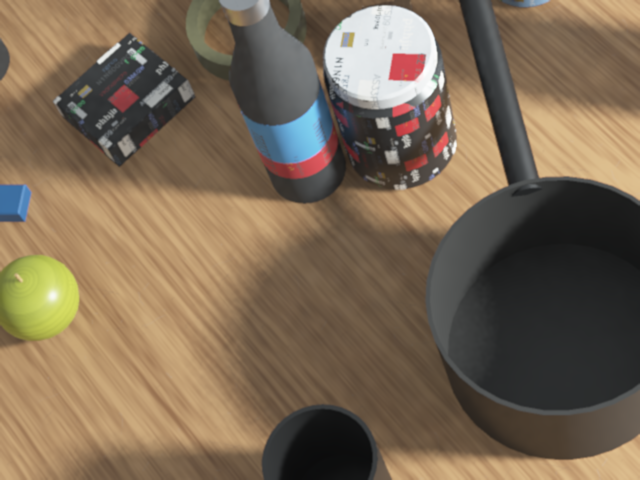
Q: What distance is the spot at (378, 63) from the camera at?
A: Approximately 101.8 cm
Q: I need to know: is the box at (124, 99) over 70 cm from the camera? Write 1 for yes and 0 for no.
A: 1
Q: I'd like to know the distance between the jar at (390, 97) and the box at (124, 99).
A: Approximately 26.0 cm
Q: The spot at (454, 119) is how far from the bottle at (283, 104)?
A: Approximately 18.4 cm
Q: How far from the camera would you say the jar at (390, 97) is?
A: Approximately 100.6 cm
